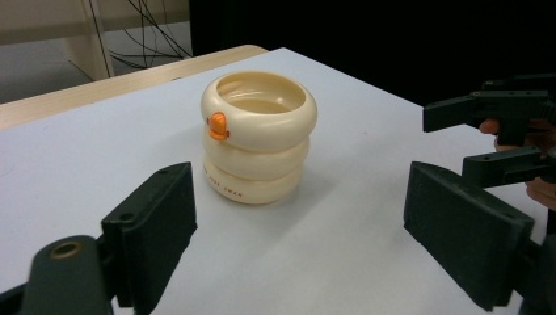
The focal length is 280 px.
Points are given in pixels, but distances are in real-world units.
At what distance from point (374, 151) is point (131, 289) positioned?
1.143 feet

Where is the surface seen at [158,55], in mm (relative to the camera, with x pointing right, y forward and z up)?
(-804, 1915, 685)

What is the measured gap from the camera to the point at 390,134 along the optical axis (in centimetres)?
41.0

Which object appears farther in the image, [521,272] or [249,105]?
[249,105]

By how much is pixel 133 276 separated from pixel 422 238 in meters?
0.083

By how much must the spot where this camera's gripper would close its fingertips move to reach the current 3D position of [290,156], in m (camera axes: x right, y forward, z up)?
(0.001, 0.131, 0.007)

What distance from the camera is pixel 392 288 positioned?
229 mm

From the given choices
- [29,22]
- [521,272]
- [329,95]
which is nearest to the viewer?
[521,272]

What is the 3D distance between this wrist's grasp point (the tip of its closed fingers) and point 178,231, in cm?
5.2

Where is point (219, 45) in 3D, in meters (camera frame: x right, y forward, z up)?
(-0.303, 1.508, 0.594)

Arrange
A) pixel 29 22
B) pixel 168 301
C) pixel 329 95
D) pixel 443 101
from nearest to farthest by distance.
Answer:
pixel 168 301 → pixel 443 101 → pixel 329 95 → pixel 29 22

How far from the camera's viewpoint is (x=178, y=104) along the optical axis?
0.397 meters

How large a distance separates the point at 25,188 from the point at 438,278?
0.375m

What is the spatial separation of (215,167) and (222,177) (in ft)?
0.037

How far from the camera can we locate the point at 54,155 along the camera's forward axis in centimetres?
29.2

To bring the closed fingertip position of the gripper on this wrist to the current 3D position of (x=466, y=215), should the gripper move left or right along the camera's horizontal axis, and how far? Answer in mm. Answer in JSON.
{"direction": "right", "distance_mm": 38}

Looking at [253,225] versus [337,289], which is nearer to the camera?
[337,289]

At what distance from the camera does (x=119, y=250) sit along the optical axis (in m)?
0.064

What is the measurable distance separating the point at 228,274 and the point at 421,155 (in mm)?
297

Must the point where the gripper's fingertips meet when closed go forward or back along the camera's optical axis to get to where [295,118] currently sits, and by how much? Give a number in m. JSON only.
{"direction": "forward", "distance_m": 0.113}

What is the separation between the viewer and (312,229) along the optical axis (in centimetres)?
26.4

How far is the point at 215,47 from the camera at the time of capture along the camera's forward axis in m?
1.530

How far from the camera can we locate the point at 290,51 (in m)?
0.616

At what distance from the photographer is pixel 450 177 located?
0.082 m

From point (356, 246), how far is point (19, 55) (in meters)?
2.552

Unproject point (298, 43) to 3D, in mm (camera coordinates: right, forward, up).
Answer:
(88, 1152, 459)

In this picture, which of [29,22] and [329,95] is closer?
[329,95]
